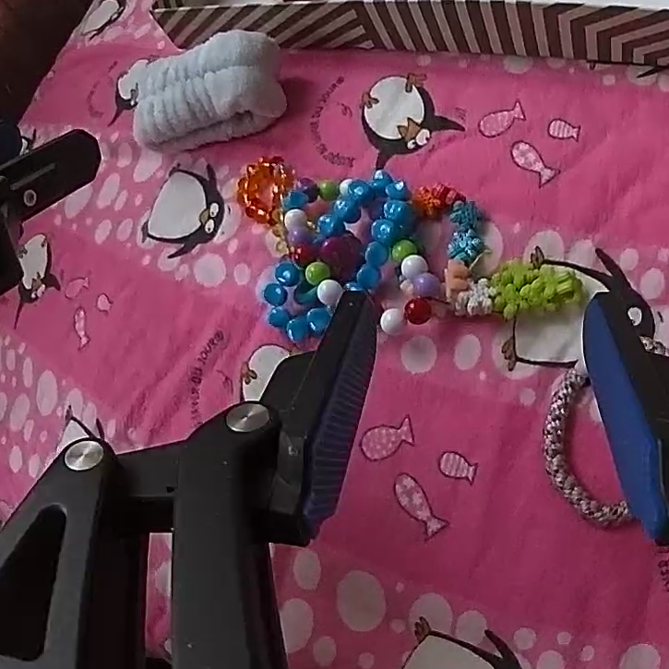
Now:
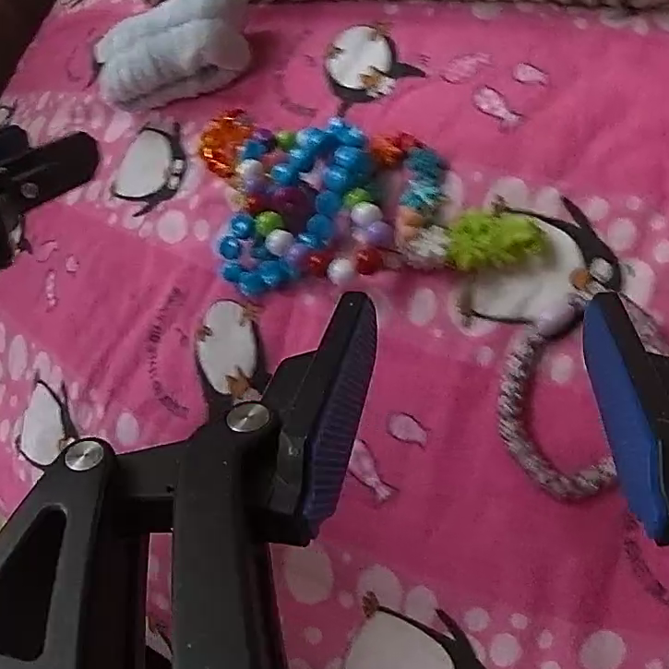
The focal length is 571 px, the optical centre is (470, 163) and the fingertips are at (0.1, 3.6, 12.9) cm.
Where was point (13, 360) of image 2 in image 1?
[42, 395]
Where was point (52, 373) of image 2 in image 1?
[85, 410]
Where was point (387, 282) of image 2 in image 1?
[432, 329]
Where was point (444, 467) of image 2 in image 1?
[491, 501]
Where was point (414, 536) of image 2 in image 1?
[464, 565]
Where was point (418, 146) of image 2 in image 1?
[459, 199]
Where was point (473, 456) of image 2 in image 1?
[519, 490]
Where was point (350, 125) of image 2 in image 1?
[392, 177]
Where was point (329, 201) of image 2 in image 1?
[378, 253]
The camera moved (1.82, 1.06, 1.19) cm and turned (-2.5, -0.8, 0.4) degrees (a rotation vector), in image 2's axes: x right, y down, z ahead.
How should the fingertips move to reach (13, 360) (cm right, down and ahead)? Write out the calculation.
In image 1: (42, 395)
Lens distortion: too large to triangulate
Depth ~ 20.8 cm
Right of the camera ~ -23.3 cm
Down from the camera ~ 10.0 cm
Offset = (right, down, depth) - fingertips = (-23.3, 10.0, 20.8) - (0.1, 3.6, 12.9) = (-23.4, 6.4, 7.9) cm
Would closing now pinch that exact spot? no
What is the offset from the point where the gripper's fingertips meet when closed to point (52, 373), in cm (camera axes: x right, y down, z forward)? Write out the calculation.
In image 1: (85, 410)
Lens distortion: too large to triangulate
Depth ~ 20.1 cm
Right of the camera ~ -19.6 cm
Down from the camera ~ 9.8 cm
Offset = (right, down, depth) - fingertips = (-19.6, 9.8, 20.1) - (0.1, 3.6, 12.9) = (-19.7, 6.2, 7.2) cm
Would closing now pinch that exact spot? no
